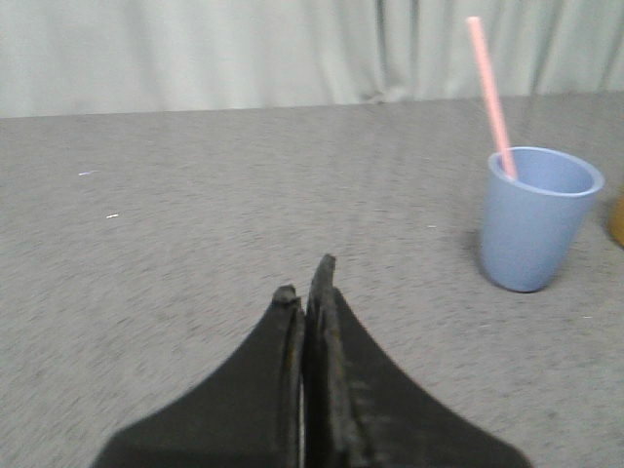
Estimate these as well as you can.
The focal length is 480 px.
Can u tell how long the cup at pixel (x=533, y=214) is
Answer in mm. 119 mm.
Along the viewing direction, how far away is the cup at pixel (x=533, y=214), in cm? 35.5 cm.
